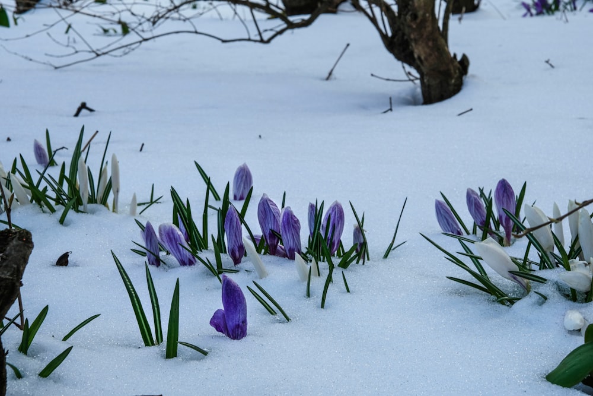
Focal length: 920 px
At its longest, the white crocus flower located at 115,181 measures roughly 4.8 cm.
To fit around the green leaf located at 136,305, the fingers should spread 0.5 cm.
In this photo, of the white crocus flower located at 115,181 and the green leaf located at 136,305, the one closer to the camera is the green leaf.
